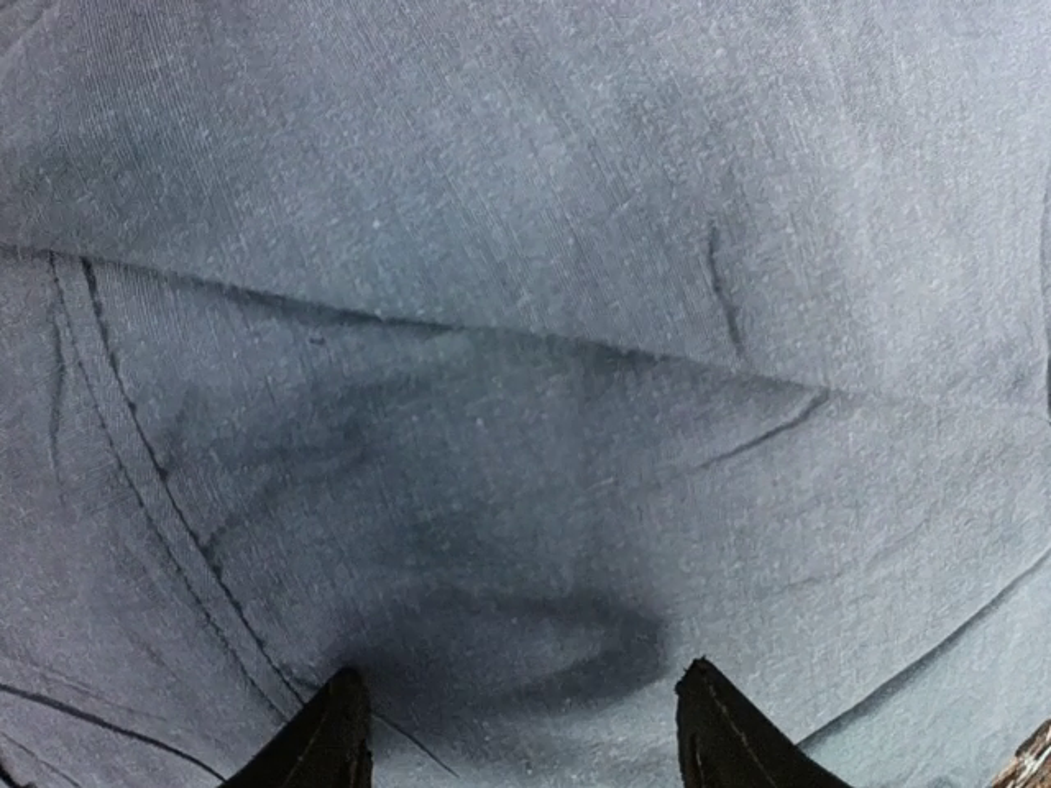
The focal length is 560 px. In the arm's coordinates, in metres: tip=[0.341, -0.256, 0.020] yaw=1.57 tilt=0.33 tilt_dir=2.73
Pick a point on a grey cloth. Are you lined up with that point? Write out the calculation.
Grey cloth: pixel (513, 360)
Spot straight below the gripper: (522, 686)
Offset right in the picture: about -0.001 m
Offset up in the picture: about 0.060 m
Picture right, in the arm's axes = (cos(yaw), sin(yaw)) = (cos(1.57), sin(1.57)) = (0.001, 1.000)
Picture up, in the arm's axes = (-sin(yaw), cos(yaw)) = (-1.000, 0.001)
Move = offset right * picture right + offset up * picture up = -0.001 * (0.001, 1.000) + 0.060 * (-1.000, 0.001) = (-0.060, -0.001) m
Target = tip + move = (0.341, -0.256) + (-0.060, -0.001) = (0.281, -0.257) m
Length of the move = sqrt((-0.060)^2 + (-0.001)^2) = 0.060 m
Lined up (within 0.02 m)? 0.060 >= 0.02, so no
